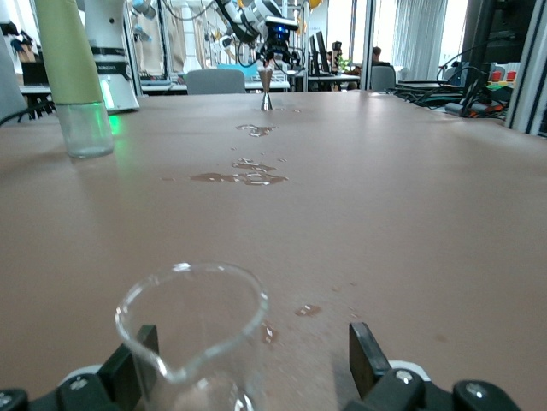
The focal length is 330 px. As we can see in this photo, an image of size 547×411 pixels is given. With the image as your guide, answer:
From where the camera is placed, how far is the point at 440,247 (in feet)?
0.859

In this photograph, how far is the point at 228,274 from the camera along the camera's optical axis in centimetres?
23.2

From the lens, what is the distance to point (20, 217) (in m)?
0.326

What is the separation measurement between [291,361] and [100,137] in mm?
519

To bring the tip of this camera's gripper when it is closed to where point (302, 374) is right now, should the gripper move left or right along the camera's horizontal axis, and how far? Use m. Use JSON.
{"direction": "right", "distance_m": 0.024}

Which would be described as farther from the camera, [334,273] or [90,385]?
[334,273]

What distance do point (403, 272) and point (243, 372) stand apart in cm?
13.3

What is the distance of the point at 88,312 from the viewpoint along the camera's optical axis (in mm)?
199

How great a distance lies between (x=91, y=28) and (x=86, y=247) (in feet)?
3.046

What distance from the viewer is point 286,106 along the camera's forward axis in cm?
111.1

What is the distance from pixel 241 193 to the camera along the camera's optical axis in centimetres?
37.5

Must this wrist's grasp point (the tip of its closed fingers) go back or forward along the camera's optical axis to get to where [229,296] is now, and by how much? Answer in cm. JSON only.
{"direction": "forward", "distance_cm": 4.6}

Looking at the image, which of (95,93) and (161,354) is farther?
(95,93)

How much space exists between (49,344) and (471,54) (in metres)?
1.290

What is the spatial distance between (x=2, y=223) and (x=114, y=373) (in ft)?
0.966

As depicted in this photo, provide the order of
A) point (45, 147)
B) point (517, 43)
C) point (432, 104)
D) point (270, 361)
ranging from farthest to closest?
point (432, 104)
point (517, 43)
point (45, 147)
point (270, 361)

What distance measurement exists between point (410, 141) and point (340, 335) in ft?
1.668

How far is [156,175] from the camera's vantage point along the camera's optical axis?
0.449 meters

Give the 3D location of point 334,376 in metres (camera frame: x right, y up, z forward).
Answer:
(0.028, -0.080, 0.156)

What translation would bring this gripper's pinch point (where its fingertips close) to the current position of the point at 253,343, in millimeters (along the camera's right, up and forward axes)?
(-1, -12, 9)

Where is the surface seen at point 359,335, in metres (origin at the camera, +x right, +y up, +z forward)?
(0.034, -0.052, 0.134)

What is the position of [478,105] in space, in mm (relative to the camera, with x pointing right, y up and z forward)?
(587, 293, 949)

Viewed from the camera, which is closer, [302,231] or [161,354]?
[161,354]

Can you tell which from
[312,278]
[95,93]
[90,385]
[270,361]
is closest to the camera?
[90,385]

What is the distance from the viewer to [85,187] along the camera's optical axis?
0.405 metres

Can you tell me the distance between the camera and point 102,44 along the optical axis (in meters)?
0.957

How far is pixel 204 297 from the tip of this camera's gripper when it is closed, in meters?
0.057
